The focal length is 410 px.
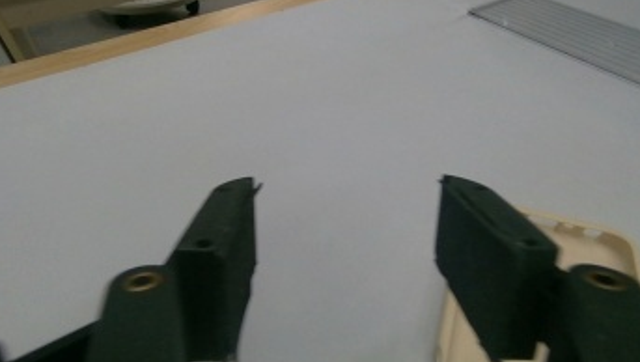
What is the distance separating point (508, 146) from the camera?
10.42 inches

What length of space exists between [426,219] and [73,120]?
0.260m

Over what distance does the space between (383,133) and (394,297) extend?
12.4 centimetres

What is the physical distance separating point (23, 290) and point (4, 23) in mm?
1302

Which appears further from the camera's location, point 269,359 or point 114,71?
point 114,71

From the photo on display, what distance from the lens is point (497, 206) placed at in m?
0.087

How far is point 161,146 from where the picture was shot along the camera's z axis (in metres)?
0.271

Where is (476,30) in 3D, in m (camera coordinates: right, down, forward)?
(0.149, -0.143, 0.391)

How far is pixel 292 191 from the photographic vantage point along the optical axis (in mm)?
238

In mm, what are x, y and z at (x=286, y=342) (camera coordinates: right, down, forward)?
(-14, 69, 172)

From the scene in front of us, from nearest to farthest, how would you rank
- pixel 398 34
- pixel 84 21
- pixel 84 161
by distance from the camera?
1. pixel 84 161
2. pixel 398 34
3. pixel 84 21

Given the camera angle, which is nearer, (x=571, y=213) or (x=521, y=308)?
(x=521, y=308)

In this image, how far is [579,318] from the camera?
62mm

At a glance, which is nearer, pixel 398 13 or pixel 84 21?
pixel 398 13

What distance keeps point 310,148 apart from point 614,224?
0.175 meters

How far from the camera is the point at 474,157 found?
257 mm

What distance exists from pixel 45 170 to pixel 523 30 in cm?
41.1

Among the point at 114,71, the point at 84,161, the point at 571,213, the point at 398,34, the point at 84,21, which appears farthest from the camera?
the point at 84,21

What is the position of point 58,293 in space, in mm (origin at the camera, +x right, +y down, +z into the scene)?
(-126, 55, 190)

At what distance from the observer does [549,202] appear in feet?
0.750

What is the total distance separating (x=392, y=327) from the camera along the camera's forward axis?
17.7cm

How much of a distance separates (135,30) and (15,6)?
0.719 meters

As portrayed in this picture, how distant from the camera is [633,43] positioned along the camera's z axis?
359 millimetres
